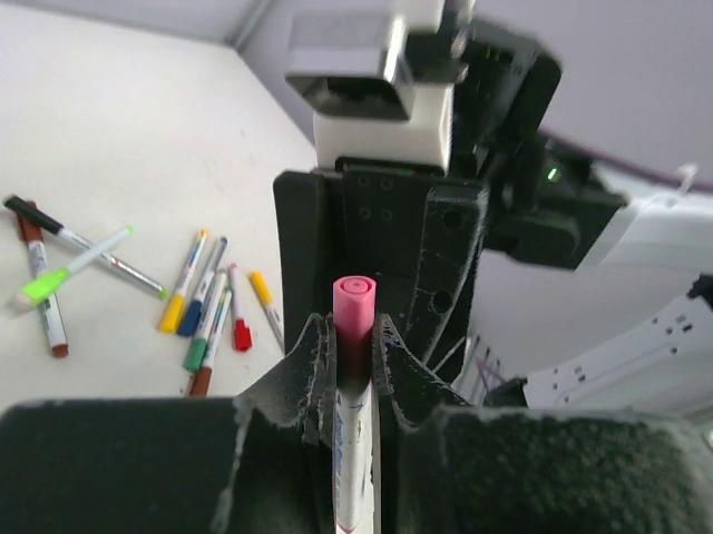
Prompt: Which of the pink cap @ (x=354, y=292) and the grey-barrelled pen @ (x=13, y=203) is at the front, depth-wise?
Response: Of the pink cap @ (x=354, y=292) and the grey-barrelled pen @ (x=13, y=203), the shallower in depth is the pink cap.

